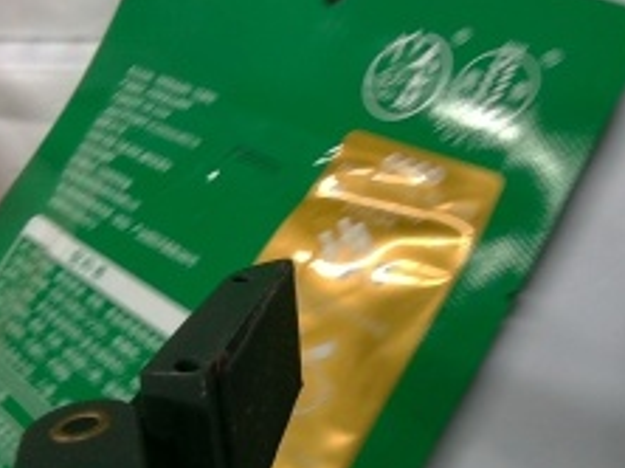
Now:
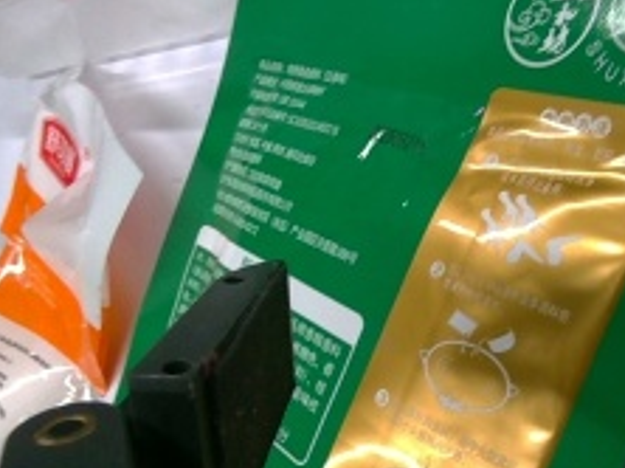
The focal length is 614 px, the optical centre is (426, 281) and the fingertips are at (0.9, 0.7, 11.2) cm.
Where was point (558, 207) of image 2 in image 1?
[390, 238]
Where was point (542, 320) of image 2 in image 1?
[360, 333]
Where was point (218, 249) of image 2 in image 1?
[48, 240]
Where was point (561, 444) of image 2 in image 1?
[366, 445]
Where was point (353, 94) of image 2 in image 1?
[219, 113]
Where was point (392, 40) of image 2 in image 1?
[264, 73]
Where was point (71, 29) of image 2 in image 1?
out of view
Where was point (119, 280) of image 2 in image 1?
out of view
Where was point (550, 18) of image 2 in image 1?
[404, 81]
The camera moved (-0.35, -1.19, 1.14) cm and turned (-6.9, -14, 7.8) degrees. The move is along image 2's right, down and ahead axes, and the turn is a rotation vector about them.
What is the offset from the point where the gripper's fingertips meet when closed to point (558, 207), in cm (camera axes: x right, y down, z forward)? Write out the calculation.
Same point in image 1: (390, 238)
Lens distortion: small
Without the rotation = (390, 238) rotated by (6.9, 14, -7.8) degrees = (531, 156)
Shift in y = 156 − 207 = -51 px
Pixels from centre = 156 − 281 = -125 px
Depth = (focal length × move down − pixels from centre × move ahead) / shift = (614 × (-1.19) − (-125) × 1.14) / (-51) = (-730.66 − (-142.5)) / (-51) = -588.16 / (-51) = 11.5 cm
Right of the camera = (x − centre x) × depth / focal length = (558 − 426) × 11.5 / 614 = 2.5 cm
Down from the camera = (y − centre y) × depth / focal length = (207 − 281) × 11.5 / 614 = -1.4 cm
Offset = (right, down, depth) − fingertips = (2.5, -1.4, 11.5) − (0.9, 0.7, 11.2) = (1.6, -2.1, 0.3) cm
Would closing now pinch that exact spot? no
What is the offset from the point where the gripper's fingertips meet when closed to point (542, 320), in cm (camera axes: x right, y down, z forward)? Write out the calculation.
Same point in image 1: (360, 333)
Lens distortion: small
Without the rotation = (360, 333) rotated by (6.9, 14, -7.8) degrees = (513, 257)
Shift in y = 257 − 320 = -63 px
Pixels from centre = 257 − 281 = -24 px
Depth = (focal length × move down − pixels from centre × move ahead) / shift = (614 × (-1.19) − (-24) × 1.14) / (-63) = (-730.66 − (-27.36)) / (-63) = -703.3 / (-63) = 11.2 cm
Right of the camera = (x − centre x) × depth / focal length = (542 − 426) × 11.2 / 614 = 2.1 cm
Down from the camera = (y − centre y) × depth / focal length = (320 − 281) × 11.2 / 614 = 0.7 cm
Offset = (right, down, depth) − fingertips = (2.1, 0.7, 11.2) − (0.9, 0.7, 11.2) = (1.2, 0.0, 0.0) cm
Would closing now pinch that exact spot? yes
